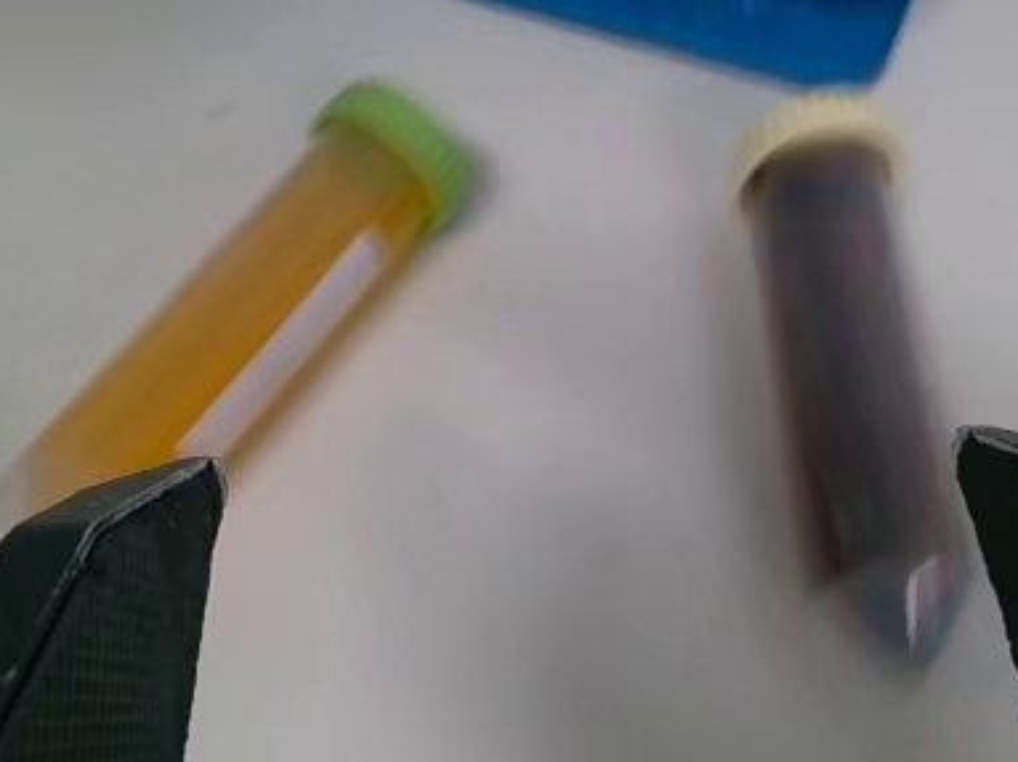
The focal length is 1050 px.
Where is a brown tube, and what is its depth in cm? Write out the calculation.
Position in the image: (843, 373)
Opposite edges: (776, 397), (925, 370)
Size in pixels = sqrt((925 - 776)**2 + (397 - 370)**2) = 151 px
Actual size ~ 2.7 cm
Depth = focal length * actual size / size in pixels = 1050 * 2.7 / 151 = 18.8 cm
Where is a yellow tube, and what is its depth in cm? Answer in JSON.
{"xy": [251, 304], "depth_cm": 20.5}
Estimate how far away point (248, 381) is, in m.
0.20
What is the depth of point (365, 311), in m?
0.23
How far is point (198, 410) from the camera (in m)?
0.20
